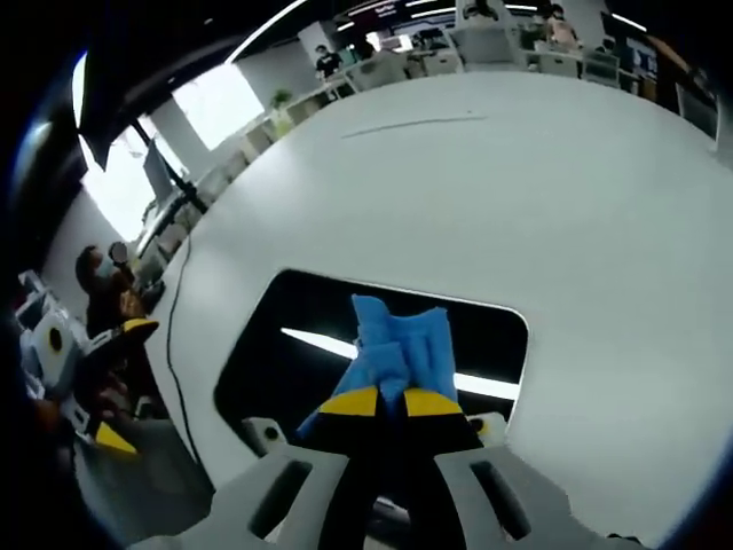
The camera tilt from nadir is 44°.
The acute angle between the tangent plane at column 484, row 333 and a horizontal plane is 1°.
